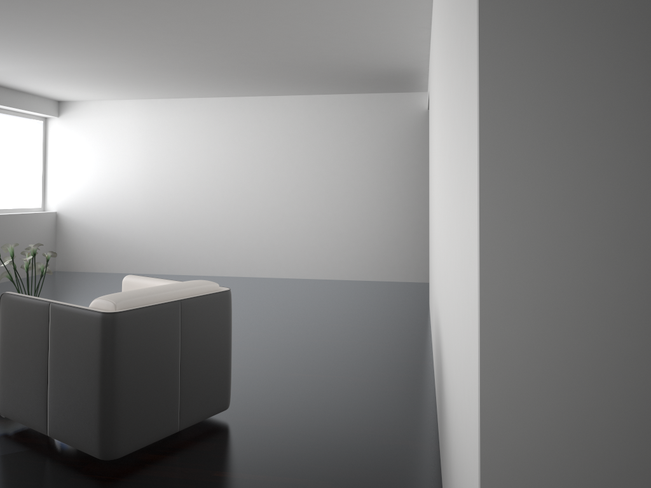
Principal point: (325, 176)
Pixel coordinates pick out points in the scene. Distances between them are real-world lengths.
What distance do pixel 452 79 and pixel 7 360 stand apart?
2.56m

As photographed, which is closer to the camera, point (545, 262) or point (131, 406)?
point (545, 262)

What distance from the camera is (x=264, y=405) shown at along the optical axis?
10.1ft

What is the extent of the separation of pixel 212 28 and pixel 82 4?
994 mm

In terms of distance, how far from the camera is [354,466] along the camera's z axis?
238cm

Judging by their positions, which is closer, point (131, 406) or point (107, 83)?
point (131, 406)

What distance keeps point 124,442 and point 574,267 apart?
220cm

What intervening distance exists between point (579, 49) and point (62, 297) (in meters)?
6.48

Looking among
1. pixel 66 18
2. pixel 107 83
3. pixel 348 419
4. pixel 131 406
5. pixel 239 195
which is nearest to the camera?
pixel 131 406

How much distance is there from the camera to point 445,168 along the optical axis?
1886 millimetres

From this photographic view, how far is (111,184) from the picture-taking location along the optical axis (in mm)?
8100

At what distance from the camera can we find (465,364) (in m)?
1.06

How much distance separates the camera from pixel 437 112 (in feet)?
9.33

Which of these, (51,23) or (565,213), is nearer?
(565,213)

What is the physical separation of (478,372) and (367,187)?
262 inches

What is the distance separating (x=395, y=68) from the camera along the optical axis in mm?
6015

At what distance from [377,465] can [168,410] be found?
0.97 m

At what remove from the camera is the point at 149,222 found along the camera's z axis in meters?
7.98

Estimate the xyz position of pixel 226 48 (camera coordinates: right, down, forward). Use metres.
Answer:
(-0.92, -1.19, 5.20)

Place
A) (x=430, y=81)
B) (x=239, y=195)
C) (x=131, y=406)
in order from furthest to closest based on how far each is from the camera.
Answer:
1. (x=239, y=195)
2. (x=430, y=81)
3. (x=131, y=406)

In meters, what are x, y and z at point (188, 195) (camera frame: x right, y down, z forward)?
(-1.93, 0.26, 7.90)

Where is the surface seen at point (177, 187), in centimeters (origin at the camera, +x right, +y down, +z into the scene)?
(-209, 15, 792)

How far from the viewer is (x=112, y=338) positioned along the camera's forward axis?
233cm
